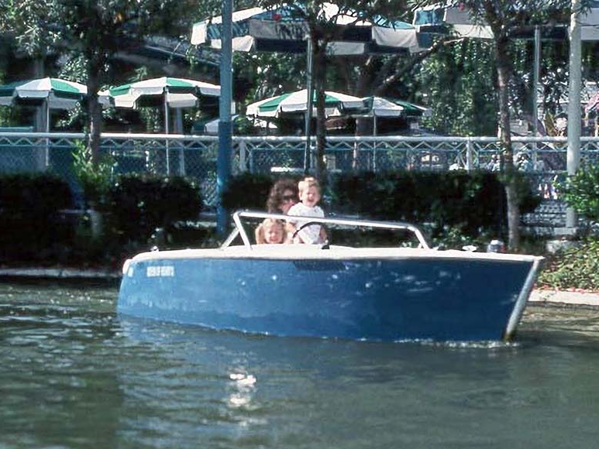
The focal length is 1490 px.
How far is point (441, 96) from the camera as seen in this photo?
38.6m

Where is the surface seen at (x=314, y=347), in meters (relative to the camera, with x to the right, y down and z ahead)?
(0.13, 1.06, 12.89)

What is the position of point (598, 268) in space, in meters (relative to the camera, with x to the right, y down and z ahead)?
(3.55, 0.52, 17.75)

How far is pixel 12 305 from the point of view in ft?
52.4

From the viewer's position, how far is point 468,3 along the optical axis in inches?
723

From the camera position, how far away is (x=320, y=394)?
10.6 metres

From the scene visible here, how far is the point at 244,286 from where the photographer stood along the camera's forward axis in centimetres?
1360

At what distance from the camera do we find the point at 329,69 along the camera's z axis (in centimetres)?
4027

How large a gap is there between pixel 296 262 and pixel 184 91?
821 inches

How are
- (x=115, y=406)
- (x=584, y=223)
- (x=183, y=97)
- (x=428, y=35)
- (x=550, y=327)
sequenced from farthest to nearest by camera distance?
(x=183, y=97), (x=428, y=35), (x=584, y=223), (x=550, y=327), (x=115, y=406)

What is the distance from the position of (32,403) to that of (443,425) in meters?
2.77

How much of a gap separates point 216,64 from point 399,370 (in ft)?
92.0

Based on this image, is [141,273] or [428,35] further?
[428,35]

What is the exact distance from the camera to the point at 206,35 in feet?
69.7

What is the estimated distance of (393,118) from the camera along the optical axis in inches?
1526

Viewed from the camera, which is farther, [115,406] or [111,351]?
[111,351]

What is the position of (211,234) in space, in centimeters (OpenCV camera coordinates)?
(-122, 14, 2065)

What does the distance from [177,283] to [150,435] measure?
5316mm

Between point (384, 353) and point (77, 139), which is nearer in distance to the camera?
point (384, 353)

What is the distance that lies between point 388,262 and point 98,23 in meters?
8.80

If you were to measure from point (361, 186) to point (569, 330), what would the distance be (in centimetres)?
607

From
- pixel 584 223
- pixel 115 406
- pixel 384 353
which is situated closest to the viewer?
pixel 115 406

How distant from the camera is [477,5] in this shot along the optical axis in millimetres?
18584
